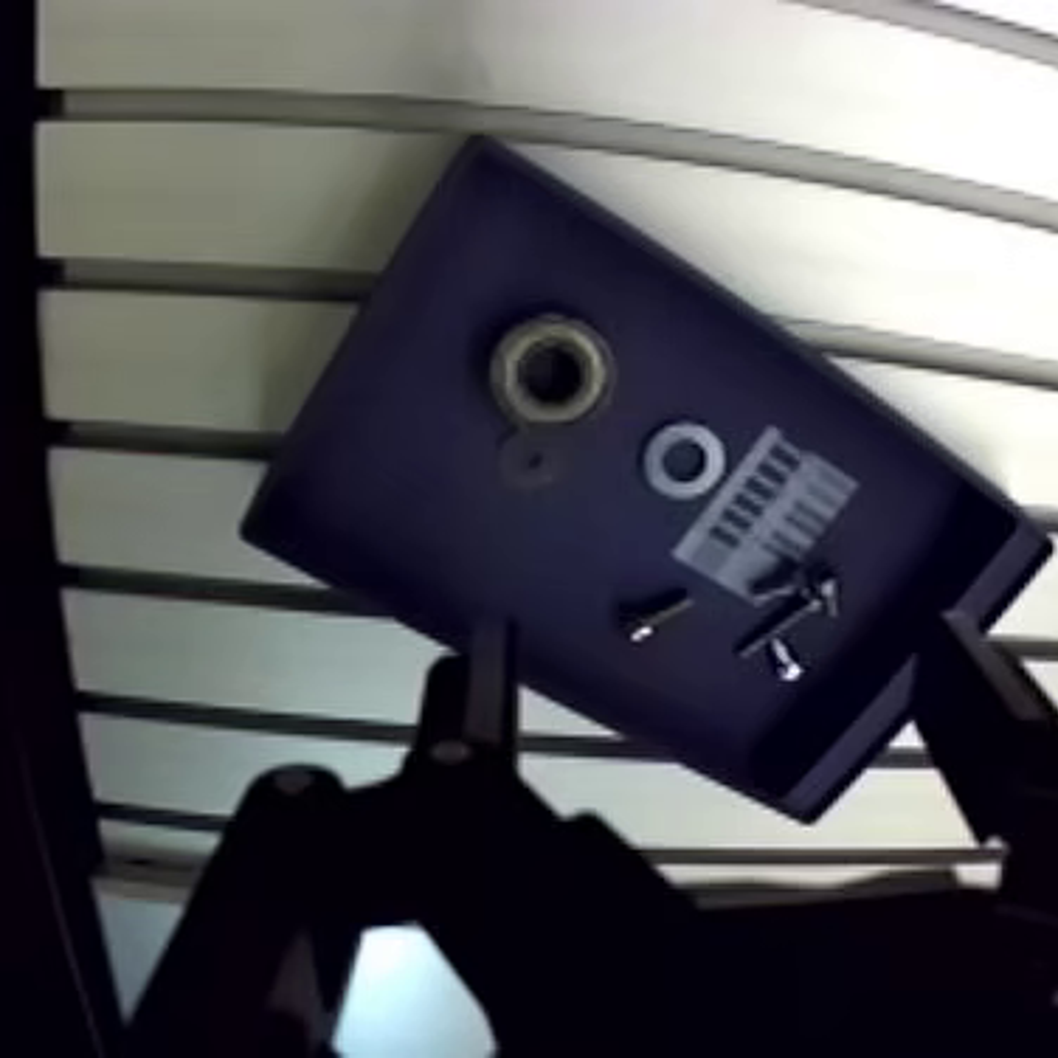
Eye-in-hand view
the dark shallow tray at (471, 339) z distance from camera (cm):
30
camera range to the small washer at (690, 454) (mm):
311
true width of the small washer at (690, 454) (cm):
2
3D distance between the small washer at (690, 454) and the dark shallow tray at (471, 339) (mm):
72
